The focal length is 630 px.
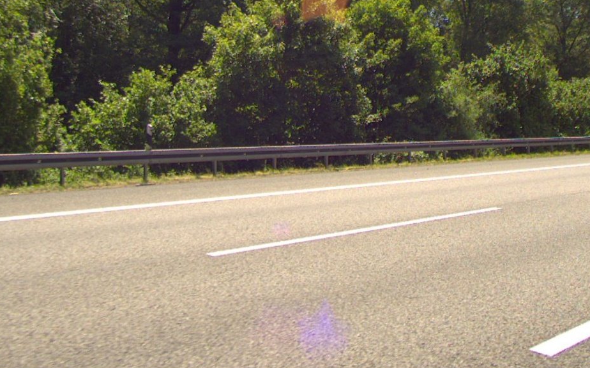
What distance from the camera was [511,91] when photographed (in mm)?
32787

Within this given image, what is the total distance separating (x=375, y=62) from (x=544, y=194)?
53.3 feet

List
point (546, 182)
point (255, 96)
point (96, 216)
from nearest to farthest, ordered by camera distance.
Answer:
point (96, 216)
point (546, 182)
point (255, 96)

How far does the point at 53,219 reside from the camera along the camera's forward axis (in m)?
8.98

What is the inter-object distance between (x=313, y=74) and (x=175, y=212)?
1713 cm

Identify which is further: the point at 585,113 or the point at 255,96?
the point at 585,113

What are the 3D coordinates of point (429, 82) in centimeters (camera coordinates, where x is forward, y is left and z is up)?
(2804, -596, 435)

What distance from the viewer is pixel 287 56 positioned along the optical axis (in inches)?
902

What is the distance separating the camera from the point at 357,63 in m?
23.5

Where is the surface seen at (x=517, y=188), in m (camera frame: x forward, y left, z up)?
(13.34, -4.60, -0.08)

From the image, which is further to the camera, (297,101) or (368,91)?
(368,91)

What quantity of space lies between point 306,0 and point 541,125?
16.5m

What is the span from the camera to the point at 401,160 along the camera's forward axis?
2067 cm

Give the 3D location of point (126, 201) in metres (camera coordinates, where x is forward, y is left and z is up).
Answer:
(10.89, 2.89, -0.27)

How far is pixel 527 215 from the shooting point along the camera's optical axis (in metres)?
9.83

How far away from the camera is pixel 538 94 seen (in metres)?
32.7

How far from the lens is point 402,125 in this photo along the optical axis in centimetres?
2670

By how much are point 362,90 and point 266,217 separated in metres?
16.3

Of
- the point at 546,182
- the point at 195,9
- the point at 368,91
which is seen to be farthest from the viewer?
the point at 195,9

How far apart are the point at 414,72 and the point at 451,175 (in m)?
11.7

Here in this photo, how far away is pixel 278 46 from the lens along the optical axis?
21427 mm

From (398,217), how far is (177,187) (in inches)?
213
